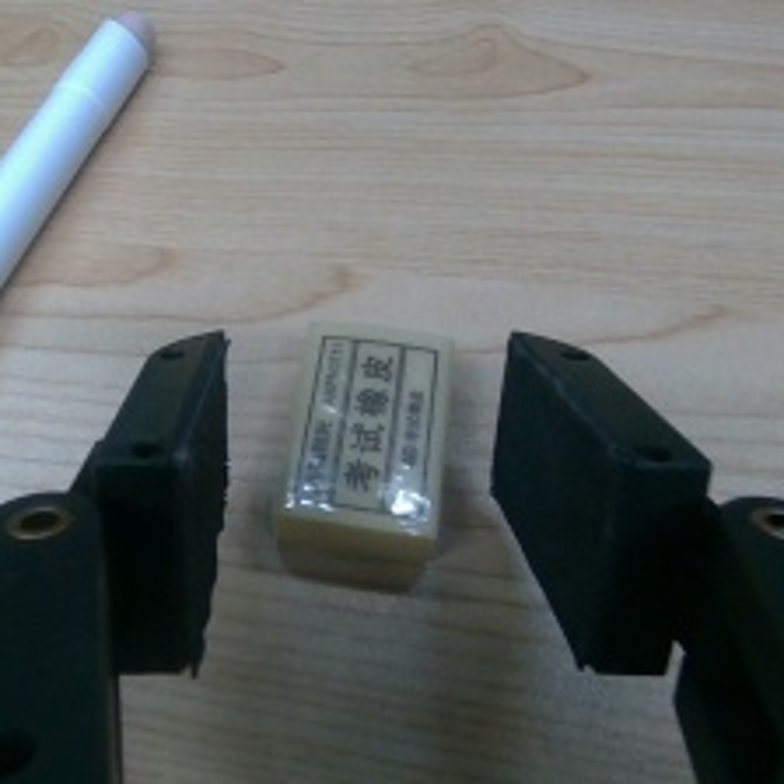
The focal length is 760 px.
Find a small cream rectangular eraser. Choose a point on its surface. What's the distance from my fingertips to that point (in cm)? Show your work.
Where the fingertips would meet: at (349, 407), depth ≈ 11.2 cm
Small cream rectangular eraser: at (358, 509), depth ≈ 10.2 cm
Ahead = object depth − fingertip depth = 10.2 − 11.2 = -1.0 cm
Right of the fingertips ≈ 0.0 cm
Down from the fingertips ≈ 1.3 cm
Total distance = √(ahead² + right² + down²) = √((-1.0)² + 0.0² + 1.3²) = 1.6 cm
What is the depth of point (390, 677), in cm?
10.2
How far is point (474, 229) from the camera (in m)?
0.143
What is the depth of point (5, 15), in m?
0.184
